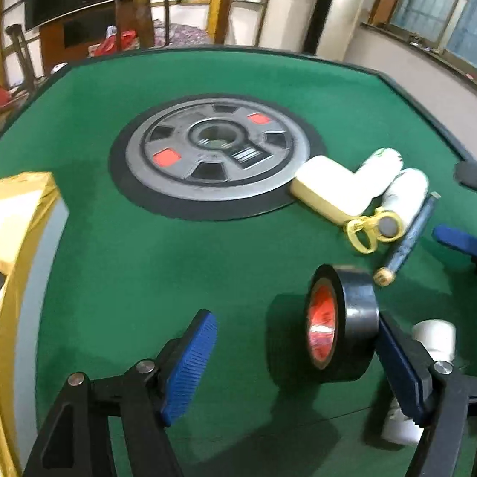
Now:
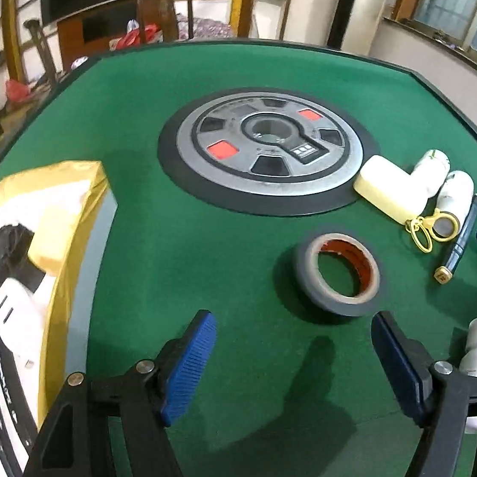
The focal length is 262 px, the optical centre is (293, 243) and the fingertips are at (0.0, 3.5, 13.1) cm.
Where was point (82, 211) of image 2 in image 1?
[32, 219]
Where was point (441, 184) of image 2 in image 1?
[390, 183]
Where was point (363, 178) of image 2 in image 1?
[298, 179]
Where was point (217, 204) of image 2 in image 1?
[154, 210]
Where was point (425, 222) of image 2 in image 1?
[367, 222]
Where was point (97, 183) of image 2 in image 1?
[47, 193]
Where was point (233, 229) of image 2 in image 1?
[166, 234]
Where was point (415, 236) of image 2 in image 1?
[356, 237]
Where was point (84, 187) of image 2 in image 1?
[36, 197]
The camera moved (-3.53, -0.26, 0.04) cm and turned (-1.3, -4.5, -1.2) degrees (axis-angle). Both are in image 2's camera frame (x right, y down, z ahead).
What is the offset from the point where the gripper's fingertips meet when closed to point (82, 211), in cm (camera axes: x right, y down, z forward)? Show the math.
Match in image 1: (32, 219)
Lens distortion: too large to triangulate
Depth by eye ≈ 11.3 cm
Right of the camera ≈ -12.0 cm
Down from the camera ≈ -1.8 cm
Offset = (right, down, depth) - fingertips = (-12.0, -1.8, 11.3) - (0.0, 3.5, 13.1) = (-12.0, -5.3, -1.8) cm
Between the fingers? no
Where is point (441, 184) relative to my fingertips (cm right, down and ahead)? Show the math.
Match in image 1: (390, 183)
Lens distortion: too large to triangulate
Depth by eye ≈ 22.2 cm
Right of the camera ≈ 14.6 cm
Down from the camera ≈ -5.8 cm
Offset = (right, down, depth) - fingertips = (14.6, -5.8, 22.2) - (0.0, 3.5, 13.1) = (14.6, -9.3, 9.1) cm
Between the fingers? no
